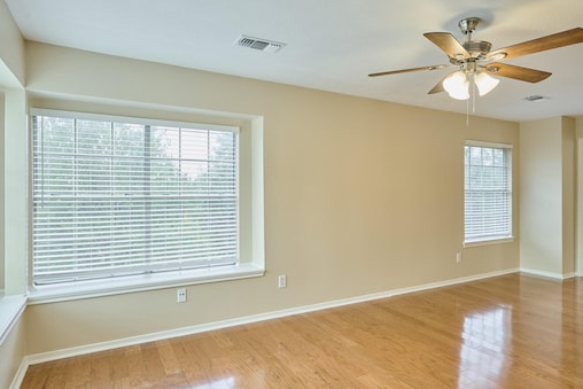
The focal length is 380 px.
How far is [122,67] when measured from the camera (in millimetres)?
3242

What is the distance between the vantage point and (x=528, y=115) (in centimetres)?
542

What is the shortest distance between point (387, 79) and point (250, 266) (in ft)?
7.68

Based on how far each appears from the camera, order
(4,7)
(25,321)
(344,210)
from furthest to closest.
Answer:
(344,210) > (25,321) > (4,7)

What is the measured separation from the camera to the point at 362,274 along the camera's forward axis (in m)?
4.51

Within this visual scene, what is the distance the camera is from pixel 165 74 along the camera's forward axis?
11.2 ft

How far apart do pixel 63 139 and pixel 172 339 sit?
6.36ft

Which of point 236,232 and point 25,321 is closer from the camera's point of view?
point 25,321

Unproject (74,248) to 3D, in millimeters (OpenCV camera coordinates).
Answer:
(-1830, 454, 3286)

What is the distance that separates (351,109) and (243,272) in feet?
7.24

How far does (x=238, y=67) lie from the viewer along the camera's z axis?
3453 mm

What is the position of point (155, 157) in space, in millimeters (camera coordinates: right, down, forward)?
(-1257, -342, 3579)

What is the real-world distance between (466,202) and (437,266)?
3.64 feet

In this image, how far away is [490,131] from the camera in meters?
5.67

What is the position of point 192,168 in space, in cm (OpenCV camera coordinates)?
(-97, -26, 376)

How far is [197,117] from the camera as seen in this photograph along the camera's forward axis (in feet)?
12.3

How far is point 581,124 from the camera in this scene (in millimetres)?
5541

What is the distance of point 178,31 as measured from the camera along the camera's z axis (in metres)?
2.72

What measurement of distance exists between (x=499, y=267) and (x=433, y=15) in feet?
15.5

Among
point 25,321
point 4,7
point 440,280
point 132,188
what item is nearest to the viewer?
point 4,7

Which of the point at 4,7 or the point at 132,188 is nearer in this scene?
the point at 4,7

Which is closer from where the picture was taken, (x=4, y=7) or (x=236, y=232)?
(x=4, y=7)

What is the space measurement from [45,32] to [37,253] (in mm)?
1704
